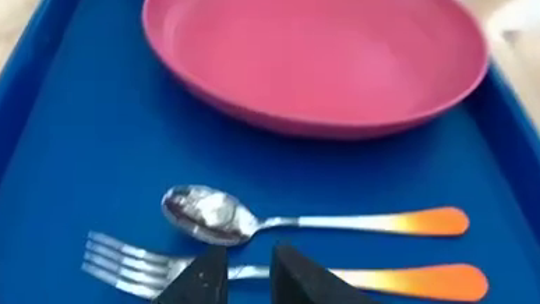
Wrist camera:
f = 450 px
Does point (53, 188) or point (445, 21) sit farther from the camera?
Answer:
point (445, 21)
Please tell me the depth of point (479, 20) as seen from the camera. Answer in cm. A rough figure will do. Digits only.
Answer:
46
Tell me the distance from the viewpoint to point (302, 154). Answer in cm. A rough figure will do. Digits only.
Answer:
31
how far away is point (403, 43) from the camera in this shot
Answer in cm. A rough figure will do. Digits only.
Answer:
37
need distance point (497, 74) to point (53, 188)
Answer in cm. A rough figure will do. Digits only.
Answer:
31
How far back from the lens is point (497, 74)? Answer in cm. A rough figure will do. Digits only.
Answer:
35
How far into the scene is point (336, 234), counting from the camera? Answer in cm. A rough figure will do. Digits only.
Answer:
26
